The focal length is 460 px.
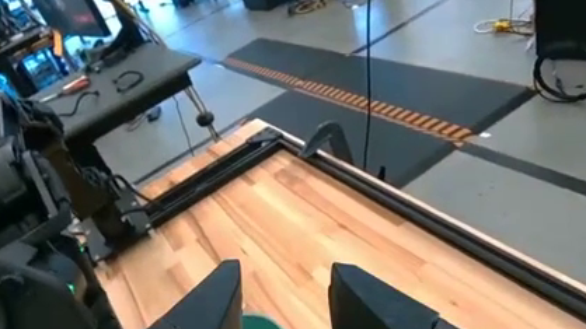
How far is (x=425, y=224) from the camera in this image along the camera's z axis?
0.636m

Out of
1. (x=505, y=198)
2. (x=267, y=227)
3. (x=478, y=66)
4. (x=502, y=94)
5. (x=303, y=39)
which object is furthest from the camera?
(x=303, y=39)

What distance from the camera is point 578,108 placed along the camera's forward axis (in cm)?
219.8

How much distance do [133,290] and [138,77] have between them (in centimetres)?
67.7

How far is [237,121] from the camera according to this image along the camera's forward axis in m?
3.284

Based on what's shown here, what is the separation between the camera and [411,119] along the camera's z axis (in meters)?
2.568

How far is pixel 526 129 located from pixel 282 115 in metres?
1.476

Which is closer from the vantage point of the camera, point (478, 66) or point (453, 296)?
point (453, 296)

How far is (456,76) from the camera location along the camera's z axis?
2828mm

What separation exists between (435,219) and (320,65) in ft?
10.266

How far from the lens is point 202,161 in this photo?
3.290 feet

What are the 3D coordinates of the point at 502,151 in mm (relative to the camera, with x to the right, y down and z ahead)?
(912, -51, 2100)

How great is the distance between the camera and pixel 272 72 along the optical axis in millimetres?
3882

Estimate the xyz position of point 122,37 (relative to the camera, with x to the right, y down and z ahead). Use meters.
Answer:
(-0.565, -0.422, 1.489)

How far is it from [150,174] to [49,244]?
109.37 inches

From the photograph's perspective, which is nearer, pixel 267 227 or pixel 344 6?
pixel 267 227

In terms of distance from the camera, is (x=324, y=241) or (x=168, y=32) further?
(x=168, y=32)

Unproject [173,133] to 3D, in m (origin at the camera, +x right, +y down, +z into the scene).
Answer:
(-0.900, -0.230, 3.364)

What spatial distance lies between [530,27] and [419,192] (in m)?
1.647

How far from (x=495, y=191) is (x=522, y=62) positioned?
1.155 m

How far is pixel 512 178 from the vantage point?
6.344ft

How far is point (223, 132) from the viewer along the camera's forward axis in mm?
3227

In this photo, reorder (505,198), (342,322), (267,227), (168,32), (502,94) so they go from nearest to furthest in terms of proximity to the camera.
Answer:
(342,322) → (267,227) → (505,198) → (502,94) → (168,32)
